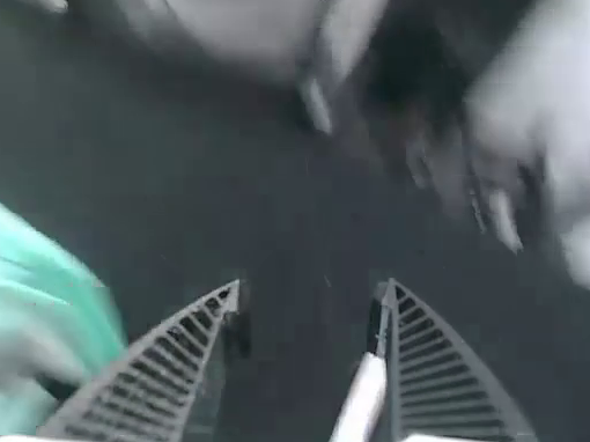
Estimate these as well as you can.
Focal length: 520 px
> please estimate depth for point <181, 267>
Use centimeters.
38.5
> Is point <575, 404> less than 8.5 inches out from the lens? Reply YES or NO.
NO
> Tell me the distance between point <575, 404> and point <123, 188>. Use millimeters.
385
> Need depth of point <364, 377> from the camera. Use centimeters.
36.5
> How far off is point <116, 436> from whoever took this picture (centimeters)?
8.4
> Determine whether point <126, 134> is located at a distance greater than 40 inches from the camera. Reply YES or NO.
NO
